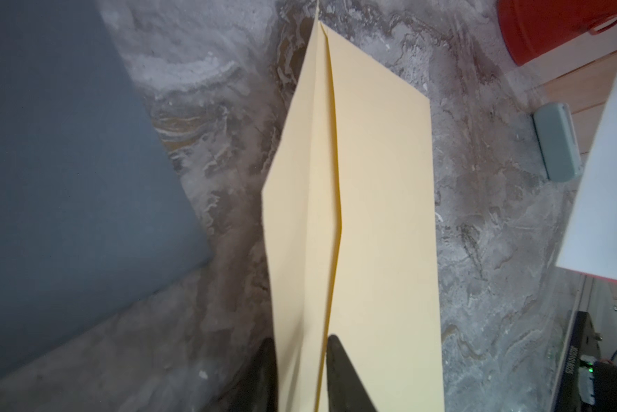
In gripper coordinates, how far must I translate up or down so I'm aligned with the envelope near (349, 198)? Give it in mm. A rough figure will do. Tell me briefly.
Move 37 mm up.
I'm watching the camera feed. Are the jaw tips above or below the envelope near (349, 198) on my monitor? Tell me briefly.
The jaw tips appear below the envelope near (349, 198) in the shot.
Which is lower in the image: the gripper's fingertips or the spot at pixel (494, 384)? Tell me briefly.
In the image, the spot at pixel (494, 384) appears lower than the gripper's fingertips.
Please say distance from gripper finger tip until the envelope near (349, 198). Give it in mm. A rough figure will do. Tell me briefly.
Roughly 72 mm.
